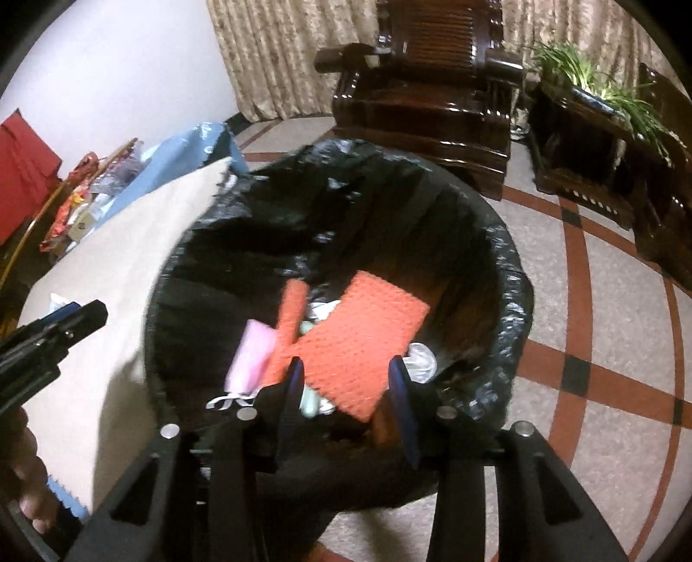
[request] Tell me if the bin at pixel (510, 276) is nearer to the camera than 300 millimetres.
(A) Yes
(B) No
[reply] (A)
[request] For this image, is the camera closer to the spot at (172, 190) or not, when compared with the spot at (504, 257)?
(A) Yes
(B) No
[reply] (B)
[request] So how far is the spot at (519, 435) from the bin at pixel (510, 276)?
(A) 87 millimetres
(B) 124 millimetres
[reply] (B)
[request] Between the spot at (519, 435) and the spot at (229, 359), which is at greater depth?
(A) the spot at (519, 435)
(B) the spot at (229, 359)
[reply] (B)
[request] Can you tell if the spot at (568, 221) is closer to the camera than the spot at (235, 228)?
(A) No
(B) Yes
[reply] (A)
[request] How far is the spot at (235, 228) away from the spot at (229, 359)?
(A) 321 millimetres
(B) 34 millimetres
(C) 152 millimetres
(D) 72 millimetres
[reply] (C)
[request] How far from the camera would you say the spot at (227, 257) is?
(A) 482 millimetres
(B) 184 millimetres
(C) 781 millimetres
(D) 297 millimetres
[reply] (D)
